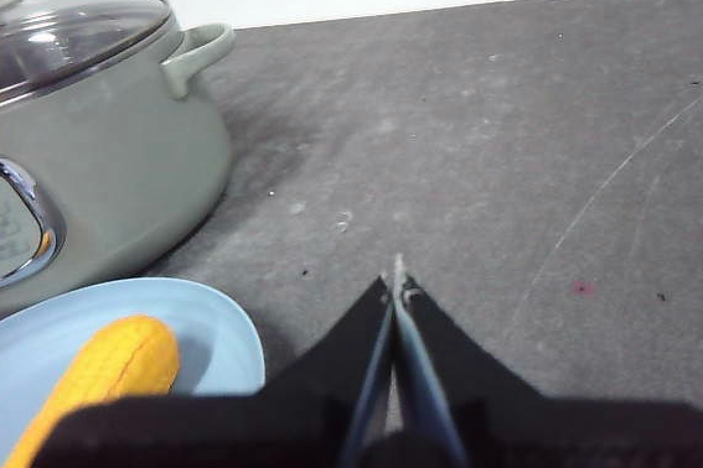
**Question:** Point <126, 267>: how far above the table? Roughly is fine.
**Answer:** About 23 mm.

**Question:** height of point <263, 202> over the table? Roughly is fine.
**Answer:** About 0 mm.

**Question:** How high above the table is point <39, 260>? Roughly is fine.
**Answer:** About 56 mm.

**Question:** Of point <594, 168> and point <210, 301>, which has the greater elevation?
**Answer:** Point <210, 301>.

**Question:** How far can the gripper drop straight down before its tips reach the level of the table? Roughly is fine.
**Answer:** About 123 mm.

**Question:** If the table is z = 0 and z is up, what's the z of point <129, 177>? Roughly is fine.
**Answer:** About 73 mm.

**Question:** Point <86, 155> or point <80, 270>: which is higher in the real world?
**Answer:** Point <86, 155>.

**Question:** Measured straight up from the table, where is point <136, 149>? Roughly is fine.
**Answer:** About 85 mm.

